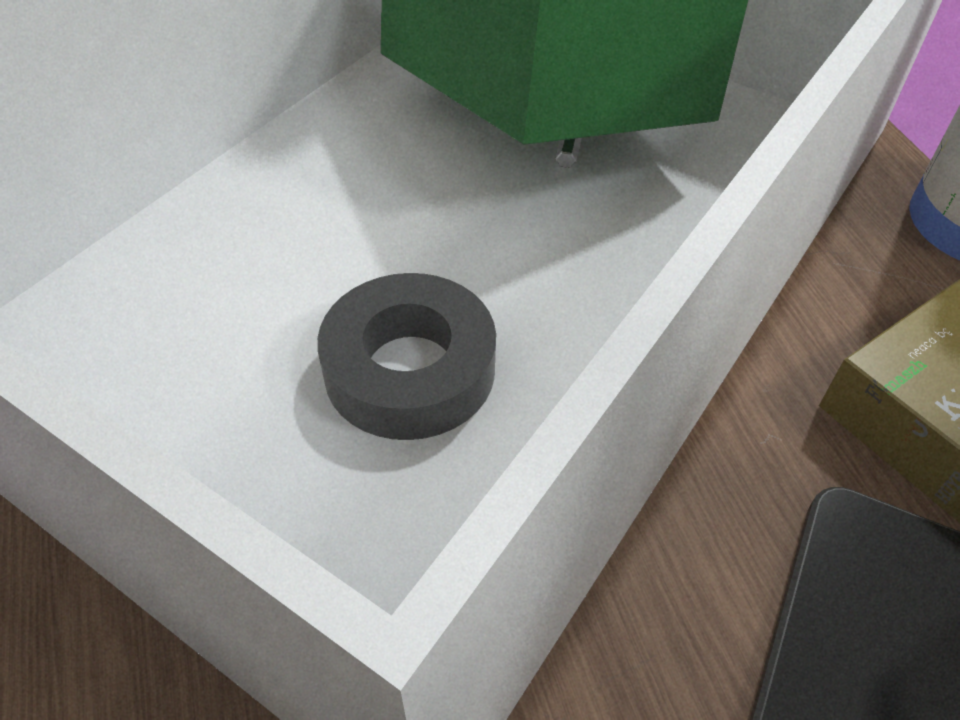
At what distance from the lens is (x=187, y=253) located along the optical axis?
354 mm

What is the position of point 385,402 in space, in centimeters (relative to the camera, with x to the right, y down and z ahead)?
(-3.2, 1.4, 28.2)

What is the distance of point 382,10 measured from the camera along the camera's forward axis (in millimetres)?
402

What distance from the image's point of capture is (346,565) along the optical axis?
265 millimetres

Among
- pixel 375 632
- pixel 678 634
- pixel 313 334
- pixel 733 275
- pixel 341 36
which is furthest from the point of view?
pixel 341 36

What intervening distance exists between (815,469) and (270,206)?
0.820ft

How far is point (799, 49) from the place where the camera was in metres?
0.409

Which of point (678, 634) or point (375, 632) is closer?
point (375, 632)

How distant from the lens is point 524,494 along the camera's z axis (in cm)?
14.9

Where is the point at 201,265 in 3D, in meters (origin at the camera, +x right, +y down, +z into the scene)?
(-0.116, -0.040, 0.350)

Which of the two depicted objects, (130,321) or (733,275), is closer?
(733,275)

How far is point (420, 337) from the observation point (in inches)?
12.82

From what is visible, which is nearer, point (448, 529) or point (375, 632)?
point (375, 632)

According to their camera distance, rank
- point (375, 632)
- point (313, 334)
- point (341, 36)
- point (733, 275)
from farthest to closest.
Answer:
point (341, 36) > point (313, 334) > point (733, 275) > point (375, 632)

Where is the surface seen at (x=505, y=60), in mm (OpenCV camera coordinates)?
(10, -115, 321)

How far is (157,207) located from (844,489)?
0.992ft

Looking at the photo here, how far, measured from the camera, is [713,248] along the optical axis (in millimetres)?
189

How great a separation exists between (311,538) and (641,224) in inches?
7.79

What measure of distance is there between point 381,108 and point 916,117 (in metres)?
0.273

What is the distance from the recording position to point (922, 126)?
42.2 centimetres

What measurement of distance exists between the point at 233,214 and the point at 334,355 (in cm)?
11.4

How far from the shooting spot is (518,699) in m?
0.241

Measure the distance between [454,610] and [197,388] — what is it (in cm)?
20.3
